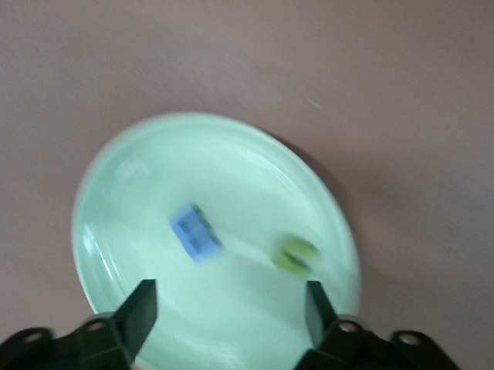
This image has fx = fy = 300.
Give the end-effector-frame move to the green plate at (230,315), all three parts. 0.4 cm to the left, 3.9 cm down, 5.8 cm forward
